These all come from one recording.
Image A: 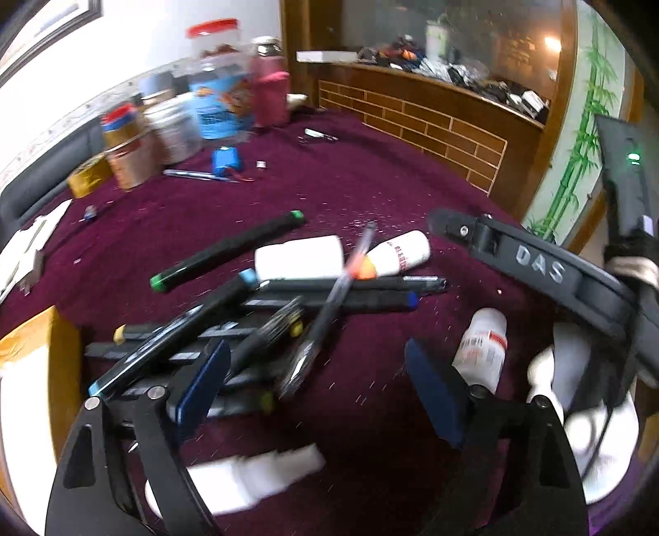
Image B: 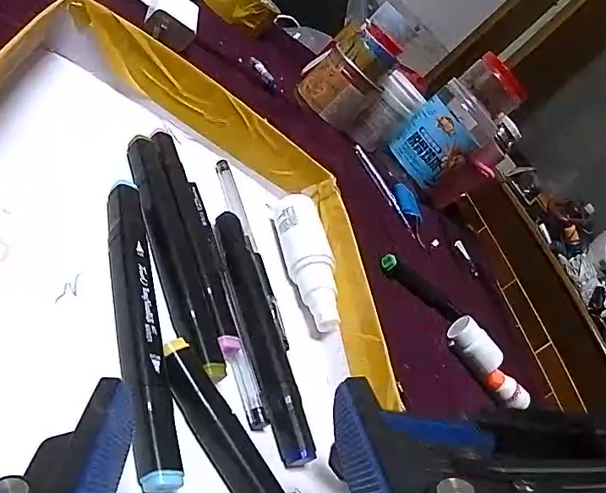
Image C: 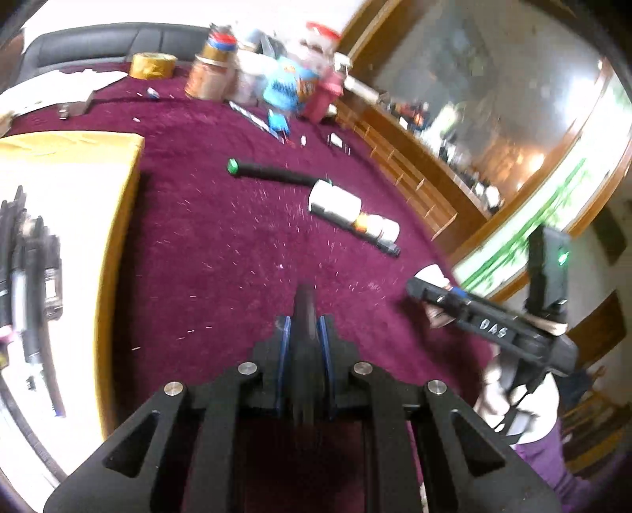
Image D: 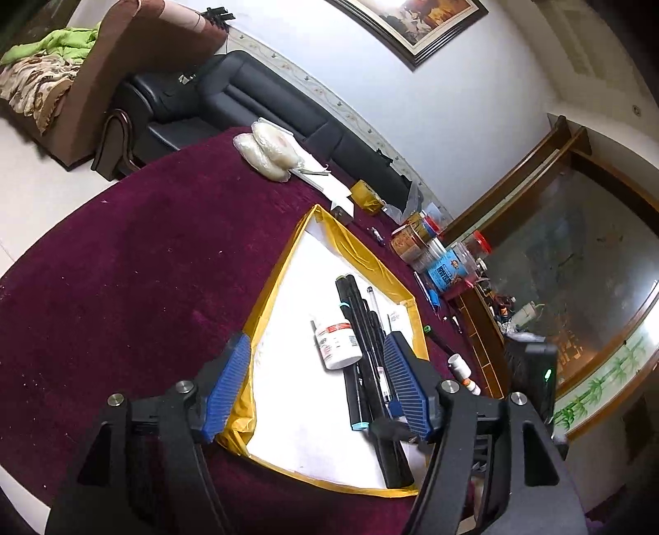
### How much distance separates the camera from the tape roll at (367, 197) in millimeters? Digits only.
686

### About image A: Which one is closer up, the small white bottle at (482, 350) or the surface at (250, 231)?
small white bottle at (482, 350)

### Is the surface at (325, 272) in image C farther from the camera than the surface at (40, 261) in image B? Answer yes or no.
yes

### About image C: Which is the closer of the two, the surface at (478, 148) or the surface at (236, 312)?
surface at (236, 312)

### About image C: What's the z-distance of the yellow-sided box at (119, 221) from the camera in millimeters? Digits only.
125

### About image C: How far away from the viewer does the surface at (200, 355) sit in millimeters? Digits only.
125

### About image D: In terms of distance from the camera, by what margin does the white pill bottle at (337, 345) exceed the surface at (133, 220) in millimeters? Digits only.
53

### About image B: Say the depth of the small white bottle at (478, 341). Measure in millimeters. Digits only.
478

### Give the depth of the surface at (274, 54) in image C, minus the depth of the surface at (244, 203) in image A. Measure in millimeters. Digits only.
85

